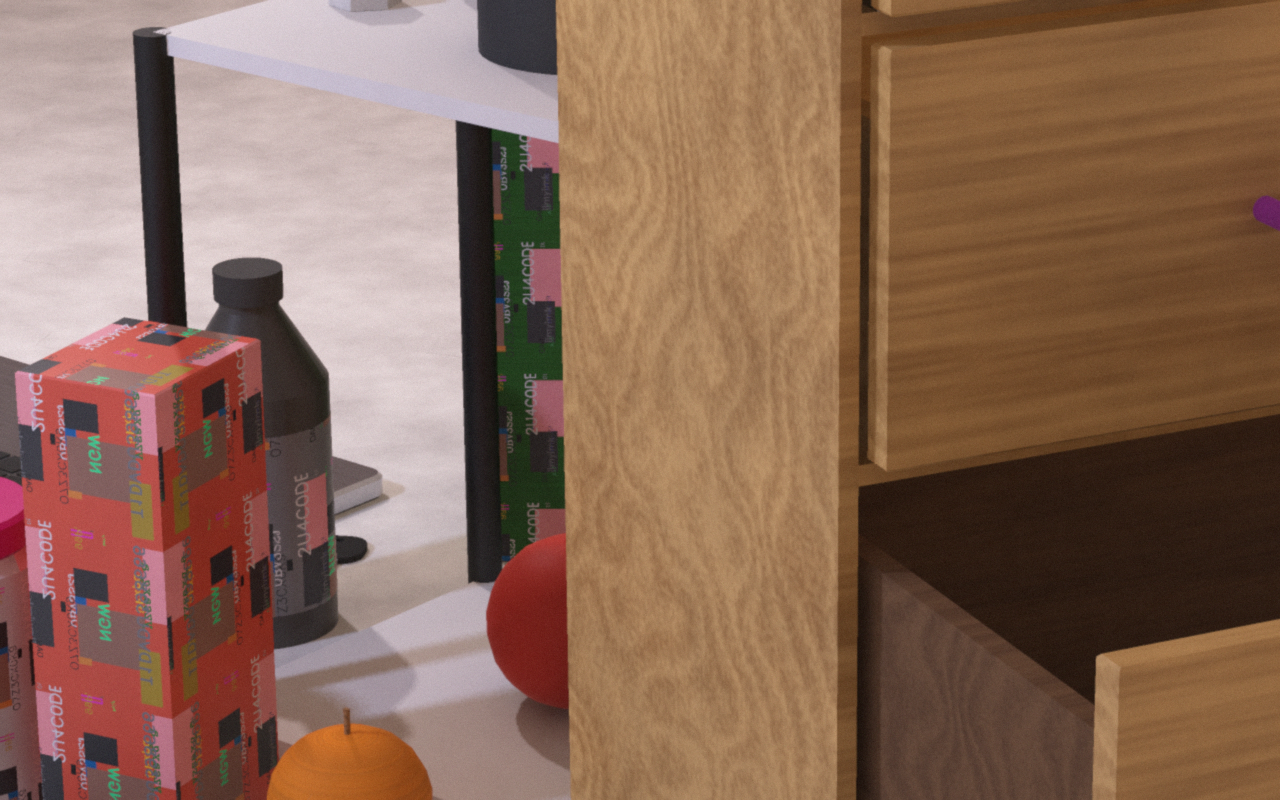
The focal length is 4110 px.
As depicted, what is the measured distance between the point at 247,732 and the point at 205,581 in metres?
0.075

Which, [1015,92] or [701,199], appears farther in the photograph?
[701,199]

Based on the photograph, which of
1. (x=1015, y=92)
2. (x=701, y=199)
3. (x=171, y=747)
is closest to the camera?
(x=1015, y=92)

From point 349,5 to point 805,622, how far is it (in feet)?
1.598

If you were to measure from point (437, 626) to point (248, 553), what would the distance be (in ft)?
0.711

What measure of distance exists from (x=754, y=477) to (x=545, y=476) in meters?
0.612

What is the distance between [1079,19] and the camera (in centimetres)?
117.4

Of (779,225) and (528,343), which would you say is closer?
(779,225)

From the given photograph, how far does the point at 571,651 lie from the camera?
1.411 meters

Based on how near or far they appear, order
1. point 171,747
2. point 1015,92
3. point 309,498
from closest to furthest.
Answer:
point 1015,92
point 171,747
point 309,498

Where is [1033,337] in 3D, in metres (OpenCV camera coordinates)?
(0.114, -0.018, 1.191)

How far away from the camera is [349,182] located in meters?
2.443

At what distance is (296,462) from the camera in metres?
1.754

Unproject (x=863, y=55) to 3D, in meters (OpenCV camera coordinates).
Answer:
(0.075, -0.116, 1.381)

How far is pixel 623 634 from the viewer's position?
1.365 meters

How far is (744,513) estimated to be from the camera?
125.8 cm

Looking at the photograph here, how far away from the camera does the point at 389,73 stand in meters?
1.541

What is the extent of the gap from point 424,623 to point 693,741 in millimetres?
472

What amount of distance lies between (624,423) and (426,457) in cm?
67.0

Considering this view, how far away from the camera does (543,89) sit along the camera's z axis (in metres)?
1.517

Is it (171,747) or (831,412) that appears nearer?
(831,412)

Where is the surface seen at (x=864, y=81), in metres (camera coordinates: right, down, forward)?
(0.076, -0.107, 1.384)

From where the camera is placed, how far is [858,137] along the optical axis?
1.160 metres
